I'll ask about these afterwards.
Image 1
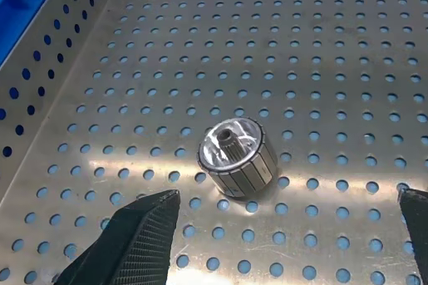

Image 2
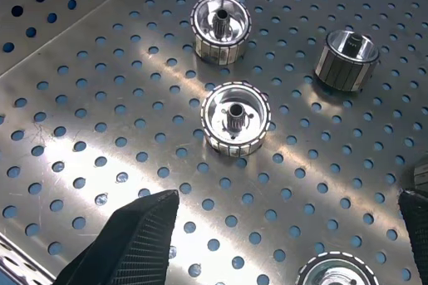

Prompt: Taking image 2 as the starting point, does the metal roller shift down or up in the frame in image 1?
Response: down

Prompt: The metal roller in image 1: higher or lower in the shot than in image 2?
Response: lower

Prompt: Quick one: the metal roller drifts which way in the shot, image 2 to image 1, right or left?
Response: left

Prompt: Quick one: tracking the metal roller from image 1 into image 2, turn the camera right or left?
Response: right

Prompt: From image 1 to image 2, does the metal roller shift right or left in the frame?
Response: right

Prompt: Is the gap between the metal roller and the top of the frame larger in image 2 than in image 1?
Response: no

